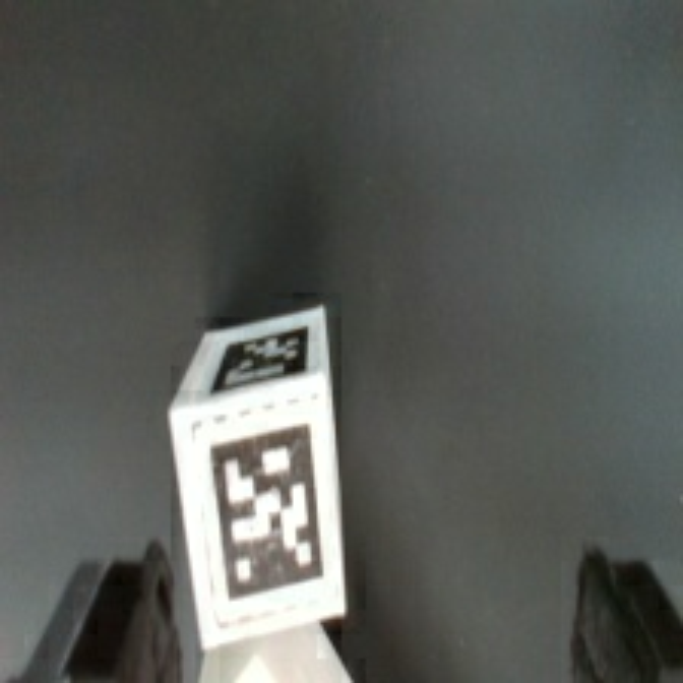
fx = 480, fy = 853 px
What's the range from the camera to point (80, 138)?
A) 41 millimeters
B) 24 millimeters
C) 112 millimeters
D) 67 millimeters
C) 112 millimeters
Of the two, point (464, 269) and point (227, 394), which is closest to the camera?
A) point (227, 394)
B) point (464, 269)
A) point (227, 394)
Point (657, 321) is how far from point (227, 394)?
A) 373 millimeters
B) 109 millimeters
C) 202 millimeters
B) 109 millimeters
